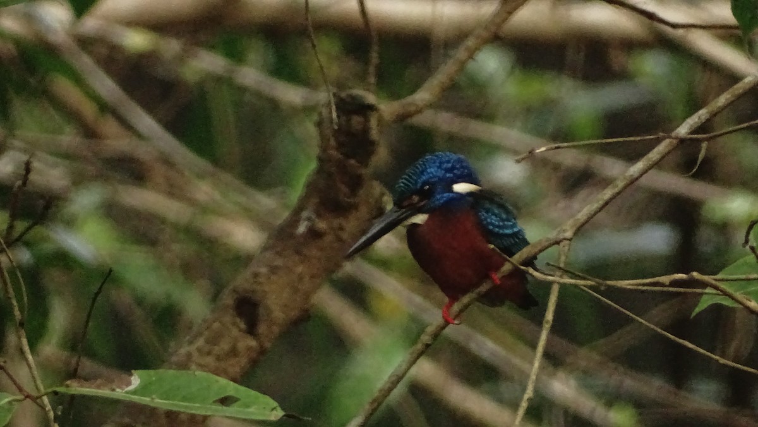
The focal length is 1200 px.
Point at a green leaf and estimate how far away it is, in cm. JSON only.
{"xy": [185, 394], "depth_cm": 45.6}
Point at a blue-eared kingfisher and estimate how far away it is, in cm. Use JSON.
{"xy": [455, 231], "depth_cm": 60.9}
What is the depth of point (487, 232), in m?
0.618
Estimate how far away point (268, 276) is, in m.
0.625
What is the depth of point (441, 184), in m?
0.609
